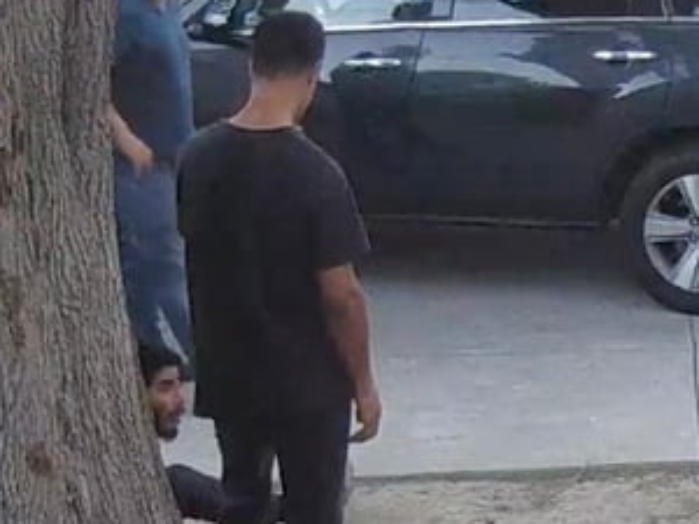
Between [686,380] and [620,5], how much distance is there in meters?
1.69

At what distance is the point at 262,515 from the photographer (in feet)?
17.7

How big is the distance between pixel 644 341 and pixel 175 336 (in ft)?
6.09

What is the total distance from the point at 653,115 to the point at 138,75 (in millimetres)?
2189

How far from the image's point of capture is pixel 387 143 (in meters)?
8.86

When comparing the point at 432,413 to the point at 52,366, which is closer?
the point at 52,366

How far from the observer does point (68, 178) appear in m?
4.06

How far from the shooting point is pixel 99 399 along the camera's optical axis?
416 cm

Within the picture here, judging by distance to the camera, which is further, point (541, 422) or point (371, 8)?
point (371, 8)

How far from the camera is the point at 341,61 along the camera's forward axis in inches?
349

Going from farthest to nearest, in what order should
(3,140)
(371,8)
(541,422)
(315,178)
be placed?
1. (371,8)
2. (541,422)
3. (315,178)
4. (3,140)

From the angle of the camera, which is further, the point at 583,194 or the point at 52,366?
the point at 583,194

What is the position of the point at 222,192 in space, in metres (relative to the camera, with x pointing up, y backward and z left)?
(0.16, -5.03, 0.29)

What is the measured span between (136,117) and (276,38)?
8.36 ft

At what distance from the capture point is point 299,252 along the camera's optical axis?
5.00m

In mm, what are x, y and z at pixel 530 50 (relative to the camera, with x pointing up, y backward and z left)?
(853, -8654, -725)

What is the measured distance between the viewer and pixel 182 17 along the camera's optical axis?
882 centimetres

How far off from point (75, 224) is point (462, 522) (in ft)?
9.19

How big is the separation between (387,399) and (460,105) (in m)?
1.49

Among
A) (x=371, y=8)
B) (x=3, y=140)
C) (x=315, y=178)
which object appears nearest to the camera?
(x=3, y=140)

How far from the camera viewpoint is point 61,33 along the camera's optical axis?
3.99m

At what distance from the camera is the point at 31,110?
12.9ft

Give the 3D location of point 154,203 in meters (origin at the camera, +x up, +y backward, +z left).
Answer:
(0.20, -7.44, 0.66)
